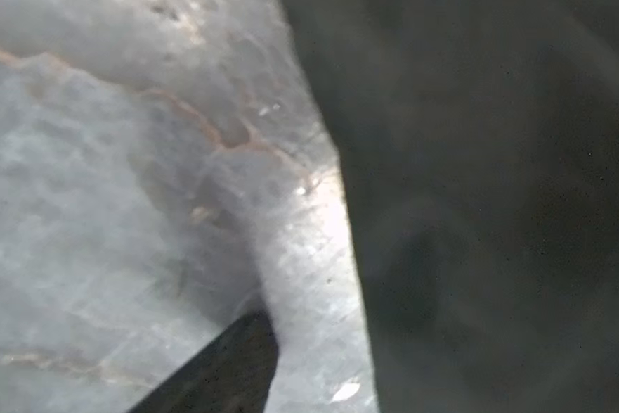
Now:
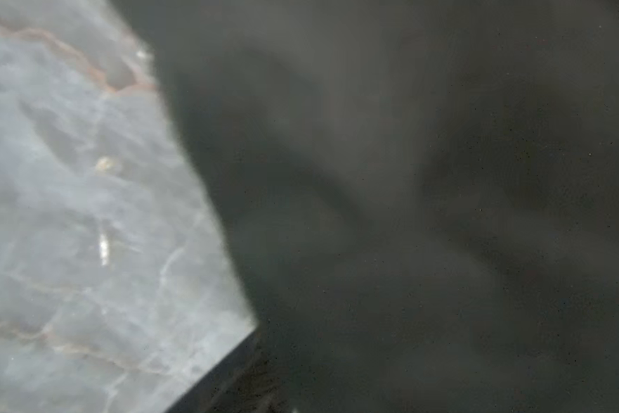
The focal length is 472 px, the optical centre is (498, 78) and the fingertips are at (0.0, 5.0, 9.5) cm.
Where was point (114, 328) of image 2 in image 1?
[174, 361]
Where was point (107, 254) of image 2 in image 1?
[184, 293]
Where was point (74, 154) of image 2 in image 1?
[172, 203]
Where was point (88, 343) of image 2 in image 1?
[144, 375]
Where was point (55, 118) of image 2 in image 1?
[159, 170]
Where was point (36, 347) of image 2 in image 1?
[87, 380]
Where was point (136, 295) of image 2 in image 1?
[203, 331]
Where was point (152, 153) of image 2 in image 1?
[251, 204]
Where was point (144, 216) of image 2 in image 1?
[229, 260]
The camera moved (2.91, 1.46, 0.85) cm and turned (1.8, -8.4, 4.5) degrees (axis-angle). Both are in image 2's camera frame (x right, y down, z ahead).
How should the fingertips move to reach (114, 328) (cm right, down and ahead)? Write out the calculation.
Match in image 1: (174, 361)
Lens distortion: small
With the camera's turn undone = (174, 361) rotated by (-1.8, 8.4, -4.5) degrees = (284, 378)
Shift in x = 284 - 114 = 170 px
Pixels from centre = 284 - 498 = -214 px
Depth = (focal length × move right - pixels from centre × move ahead) / shift = (472 × 2.91 - (-214) × 0.85) / 170 = (1373.52 - (-181.9)) / 170 = 1555.42 / 170 = 9.1 cm
Right of the camera ≈ -7.4 cm
Down from the camera ≈ 4.5 cm
From the fingertips = (right, down, depth) - fingertips = (-7.4, 4.5, 9.1) - (0.0, 5.0, 9.5) = (-7.4, -0.5, -0.4) cm
Would the fingertips close on that exact spot? no
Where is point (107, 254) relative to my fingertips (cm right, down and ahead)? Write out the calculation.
Match in image 1: (184, 293)
Lens distortion: small
With the camera's turn undone = (184, 293) rotated by (-1.8, 8.4, -4.5) degrees = (288, 313)
Shift in x = 288 - 107 = 181 px
Pixels from centre = 288 - 498 = -210 px
Depth = (focal length × move right - pixels from centre × move ahead) / shift = (472 × 2.91 - (-210) × 0.85) / 181 = (1373.52 - (-178.5)) / 181 = 1552.02 / 181 = 8.6 cm
Right of the camera ≈ -7.1 cm
Down from the camera ≈ 3.0 cm
From the fingertips = (right, down, depth) - fingertips = (-7.1, 3.0, 8.6) - (0.0, 5.0, 9.5) = (-7.1, -2.0, -0.9) cm
Would the fingertips close on that exact spot? no
